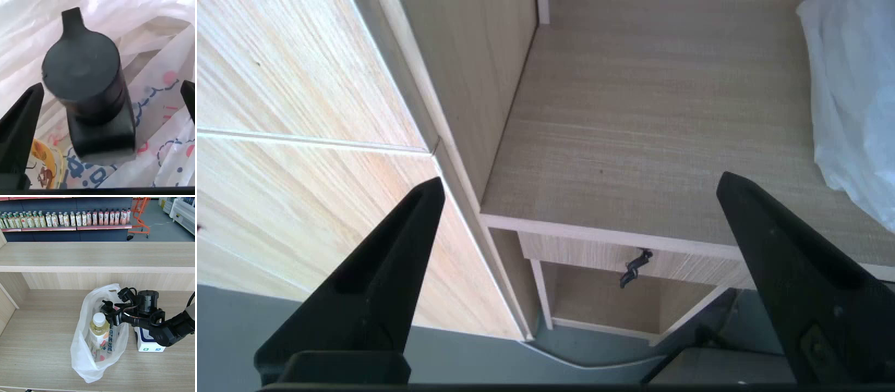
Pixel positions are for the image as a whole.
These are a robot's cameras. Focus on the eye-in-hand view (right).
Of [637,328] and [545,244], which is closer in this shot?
[545,244]

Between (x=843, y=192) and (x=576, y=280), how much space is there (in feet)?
2.13

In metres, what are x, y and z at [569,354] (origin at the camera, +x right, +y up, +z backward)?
(0.071, -0.411, -0.956)

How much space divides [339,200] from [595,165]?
0.882 ft

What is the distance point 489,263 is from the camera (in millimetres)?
457

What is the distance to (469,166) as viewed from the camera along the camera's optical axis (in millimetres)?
321

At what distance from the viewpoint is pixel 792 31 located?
50.0 cm

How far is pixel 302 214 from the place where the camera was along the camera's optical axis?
394mm

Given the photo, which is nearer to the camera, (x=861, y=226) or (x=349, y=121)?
(x=349, y=121)

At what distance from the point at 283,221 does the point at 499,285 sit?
0.29 metres

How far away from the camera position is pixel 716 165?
385 millimetres

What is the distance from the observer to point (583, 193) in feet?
1.23

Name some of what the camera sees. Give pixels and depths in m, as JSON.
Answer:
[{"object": "bag", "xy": [857, 98], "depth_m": 0.321}]

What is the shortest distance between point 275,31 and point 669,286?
0.82 metres

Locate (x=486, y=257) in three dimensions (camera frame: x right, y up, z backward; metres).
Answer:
(-0.071, -0.067, -0.441)

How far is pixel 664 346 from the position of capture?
0.95m

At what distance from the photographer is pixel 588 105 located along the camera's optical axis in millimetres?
436

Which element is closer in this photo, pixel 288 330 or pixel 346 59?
pixel 288 330
